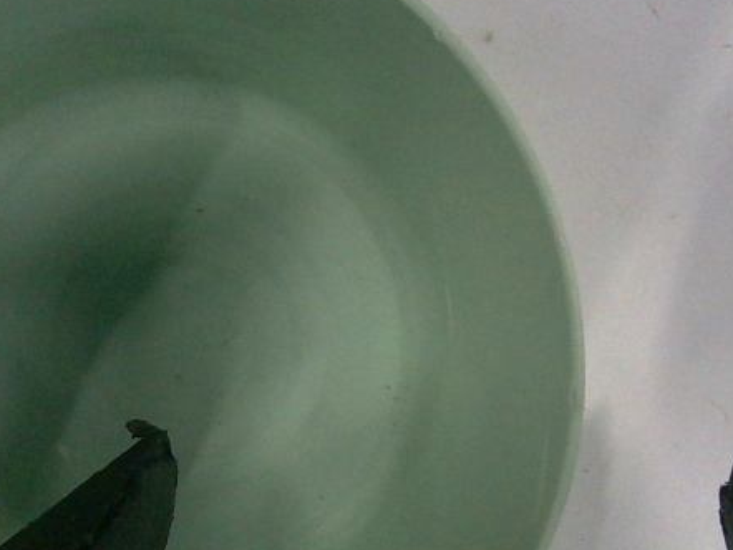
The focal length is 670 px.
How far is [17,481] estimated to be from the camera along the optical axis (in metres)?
0.12

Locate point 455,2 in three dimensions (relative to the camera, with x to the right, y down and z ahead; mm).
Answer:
(17, -53, 129)

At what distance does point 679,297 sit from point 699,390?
0.065 ft

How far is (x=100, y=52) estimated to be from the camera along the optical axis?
0.369ft

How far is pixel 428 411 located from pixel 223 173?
5.9cm

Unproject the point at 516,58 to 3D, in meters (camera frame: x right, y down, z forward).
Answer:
(0.029, -0.042, 0.130)

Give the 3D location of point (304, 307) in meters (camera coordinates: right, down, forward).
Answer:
(-0.012, 0.006, 0.126)

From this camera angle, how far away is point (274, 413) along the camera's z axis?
0.411 ft

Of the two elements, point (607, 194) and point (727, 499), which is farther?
point (607, 194)

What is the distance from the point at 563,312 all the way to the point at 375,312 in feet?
0.14

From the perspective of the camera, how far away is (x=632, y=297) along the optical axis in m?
0.13

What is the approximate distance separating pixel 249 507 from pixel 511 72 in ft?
0.32

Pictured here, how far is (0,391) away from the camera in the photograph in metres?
0.12

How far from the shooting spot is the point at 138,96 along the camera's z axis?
0.394 ft

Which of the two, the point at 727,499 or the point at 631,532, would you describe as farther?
the point at 631,532

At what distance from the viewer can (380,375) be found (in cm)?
12.5

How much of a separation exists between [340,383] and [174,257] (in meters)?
0.04

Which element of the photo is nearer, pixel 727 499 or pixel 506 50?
pixel 727 499

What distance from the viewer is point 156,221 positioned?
0.409 ft

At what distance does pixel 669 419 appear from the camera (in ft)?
0.43
